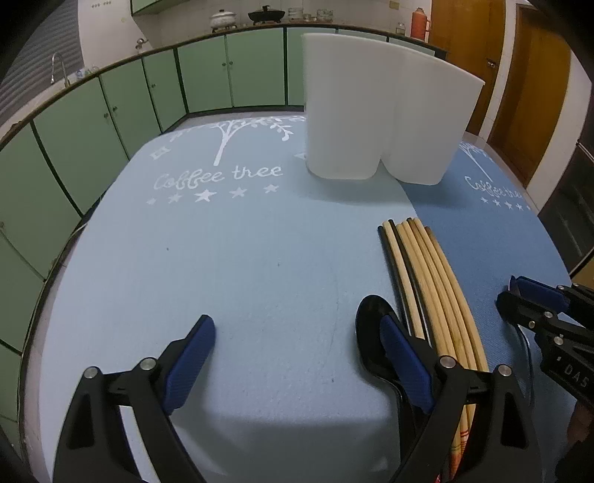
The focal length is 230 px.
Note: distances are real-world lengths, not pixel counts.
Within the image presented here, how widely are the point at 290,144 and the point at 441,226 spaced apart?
0.17m

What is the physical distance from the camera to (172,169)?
20.6 centimetres

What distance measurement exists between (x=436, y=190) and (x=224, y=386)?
23.4cm

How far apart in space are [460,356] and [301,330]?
95 mm

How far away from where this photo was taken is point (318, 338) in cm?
11.2

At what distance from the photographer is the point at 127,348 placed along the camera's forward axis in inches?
3.99

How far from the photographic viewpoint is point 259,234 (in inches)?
5.99

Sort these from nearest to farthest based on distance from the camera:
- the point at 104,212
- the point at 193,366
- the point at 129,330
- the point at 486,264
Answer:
the point at 193,366
the point at 129,330
the point at 486,264
the point at 104,212

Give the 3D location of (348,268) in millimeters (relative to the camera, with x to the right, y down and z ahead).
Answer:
(31, 10, 137)

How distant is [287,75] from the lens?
53.53 inches

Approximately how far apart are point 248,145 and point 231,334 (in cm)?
19.9

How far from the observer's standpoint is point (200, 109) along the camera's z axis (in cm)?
163.5

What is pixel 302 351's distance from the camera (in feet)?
0.35

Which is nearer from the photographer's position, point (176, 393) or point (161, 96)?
point (176, 393)

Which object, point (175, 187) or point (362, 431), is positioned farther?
point (175, 187)

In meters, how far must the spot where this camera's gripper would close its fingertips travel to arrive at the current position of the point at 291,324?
0.01

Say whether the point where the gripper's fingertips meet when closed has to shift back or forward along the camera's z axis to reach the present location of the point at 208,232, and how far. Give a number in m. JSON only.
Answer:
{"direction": "forward", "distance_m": 0.023}

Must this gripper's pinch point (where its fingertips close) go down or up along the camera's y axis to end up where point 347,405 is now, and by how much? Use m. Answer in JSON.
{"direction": "down", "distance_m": 0.039}

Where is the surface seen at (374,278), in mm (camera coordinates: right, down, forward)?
(47, 16, 133)

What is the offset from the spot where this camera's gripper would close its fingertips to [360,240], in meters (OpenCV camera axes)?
(0.043, -0.043, 0.019)

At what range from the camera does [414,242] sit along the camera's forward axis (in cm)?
14.4

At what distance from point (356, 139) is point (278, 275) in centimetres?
11.7

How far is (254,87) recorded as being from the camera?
57.47 inches

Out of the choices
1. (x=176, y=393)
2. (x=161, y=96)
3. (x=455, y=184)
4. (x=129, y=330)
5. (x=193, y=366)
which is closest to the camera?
(x=176, y=393)

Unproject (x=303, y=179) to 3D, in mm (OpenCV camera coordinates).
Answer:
(5, -62, 188)

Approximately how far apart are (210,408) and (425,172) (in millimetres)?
243

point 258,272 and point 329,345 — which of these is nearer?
point 329,345
